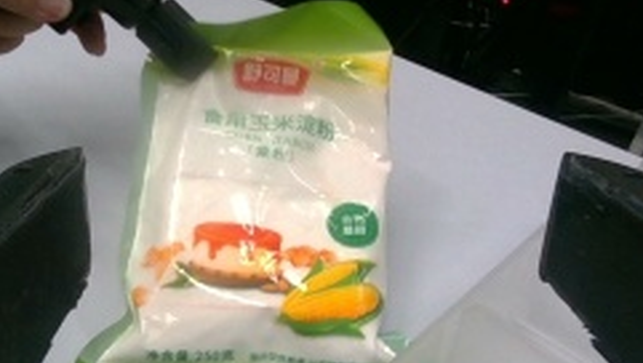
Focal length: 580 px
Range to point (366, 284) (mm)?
About 272 millimetres.
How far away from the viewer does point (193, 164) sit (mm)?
Point (193, 164) sits about 287 millimetres away.
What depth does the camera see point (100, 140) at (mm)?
It's about 411 millimetres away.
